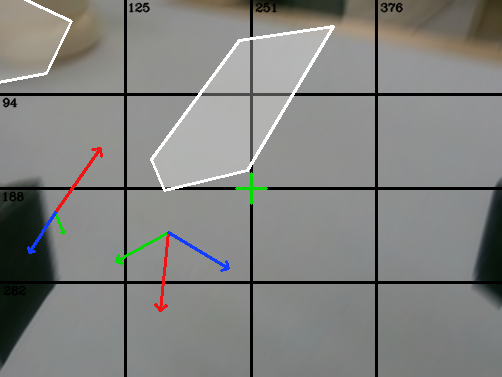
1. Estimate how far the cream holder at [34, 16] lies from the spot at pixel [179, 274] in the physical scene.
Just about 28.3 cm.
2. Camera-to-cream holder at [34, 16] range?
Estimated at 35.1 cm.
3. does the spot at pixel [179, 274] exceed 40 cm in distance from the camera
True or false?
False
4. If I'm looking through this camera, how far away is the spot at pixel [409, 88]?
Maybe 32.7 cm.
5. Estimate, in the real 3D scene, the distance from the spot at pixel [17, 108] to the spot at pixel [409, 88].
I'd say 29.2 cm.
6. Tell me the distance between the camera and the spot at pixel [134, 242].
About 20.3 cm from the camera.
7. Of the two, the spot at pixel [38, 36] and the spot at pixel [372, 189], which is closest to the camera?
The spot at pixel [372, 189] is in front.
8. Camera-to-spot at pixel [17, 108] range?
Roughly 31.6 cm.
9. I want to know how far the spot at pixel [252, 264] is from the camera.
19.1 cm.
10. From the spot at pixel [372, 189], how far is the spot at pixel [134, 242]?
Estimated: 12.6 cm.
